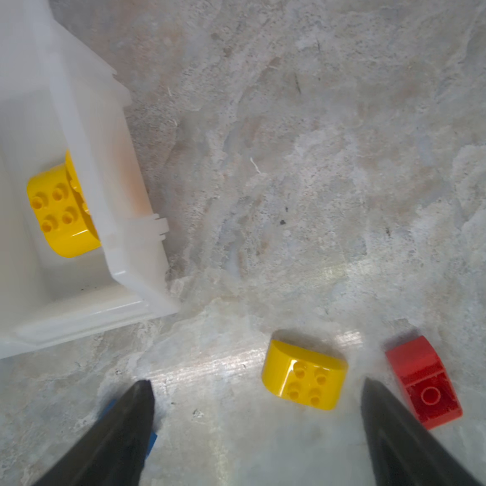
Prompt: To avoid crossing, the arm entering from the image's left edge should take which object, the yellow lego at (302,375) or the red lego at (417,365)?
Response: the yellow lego

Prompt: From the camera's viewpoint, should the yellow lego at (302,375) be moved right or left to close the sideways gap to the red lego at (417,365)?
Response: right

